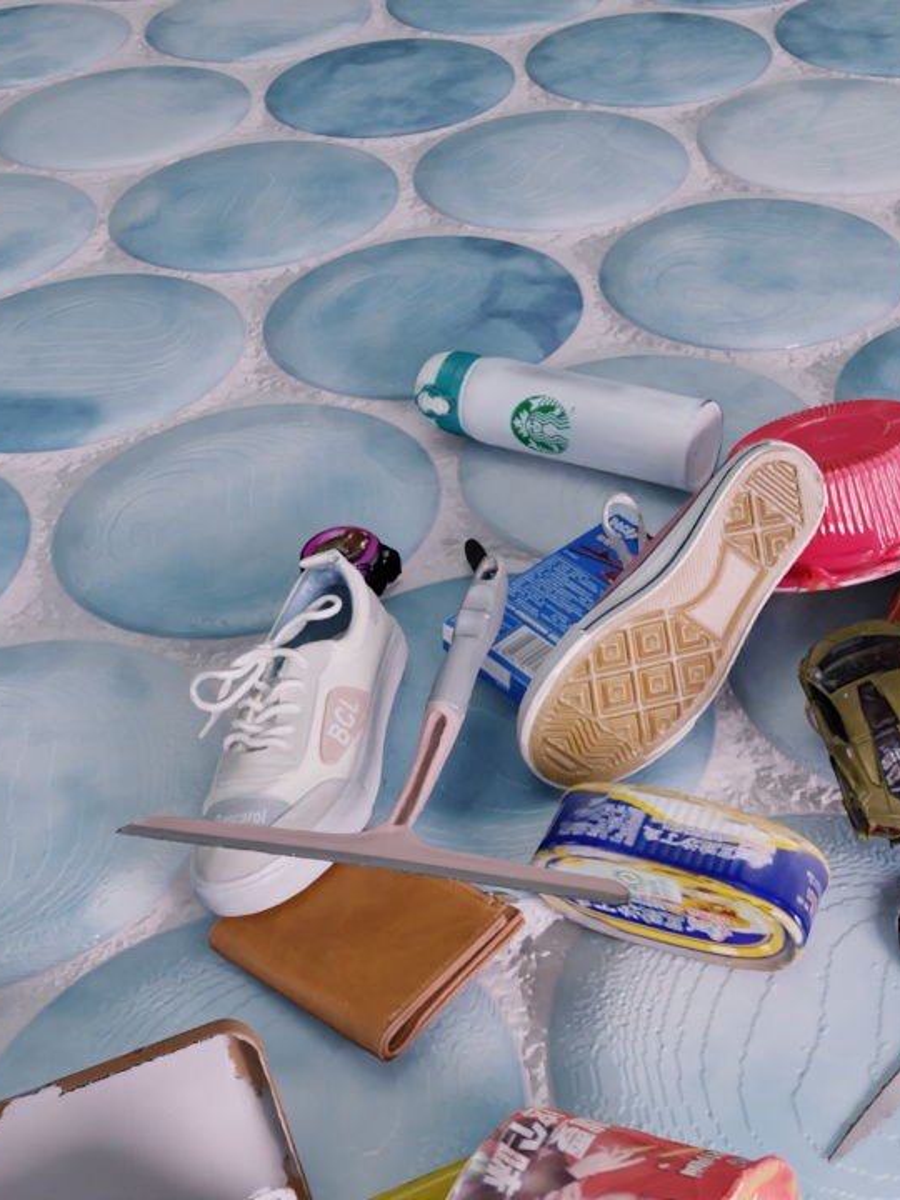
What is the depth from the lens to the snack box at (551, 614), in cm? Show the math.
Opposite edges: (632, 501), (490, 683)
Physical size across the view ≈ 14.5 cm
Size in pixels = sqrt((632 - 490)^2 + (683 - 501)^2) = 231 px
Focal length ≈ 1530 px
Depth = focal length * physical size / size in pixels = 1530 * 14.5 / 231 = 96.0 cm
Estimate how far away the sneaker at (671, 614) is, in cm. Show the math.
Opposite edges: (819, 468), (541, 778)
Physical size across the view ≈ 24.4 cm
Size in pixels = sqrt((819 - 541)^2 + (778 - 468)^2) = 416 px
Depth = focal length * physical size / size in pixels = 1530 * 24.4 / 416 = 89.7 cm
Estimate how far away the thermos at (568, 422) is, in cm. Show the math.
Opposite edges: (414, 381), (720, 451)
Physical size across the view ≈ 22.6 cm
Size in pixels = sqrt((720 - 414)^2 + (451 - 381)^2) = 314 px
Depth = focal length * physical size / size in pixels = 1530 * 22.6 / 314 = 110.1 cm
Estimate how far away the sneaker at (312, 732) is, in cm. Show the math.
Opposite edges: (322, 552), (243, 916)
Physical size across the view ≈ 20.7 cm
Size in pixels = sqrt((322 - 243)^2 + (916 - 552)^2) = 372 px
Depth = focal length * physical size / size in pixels = 1530 * 20.7 / 372 = 85.1 cm
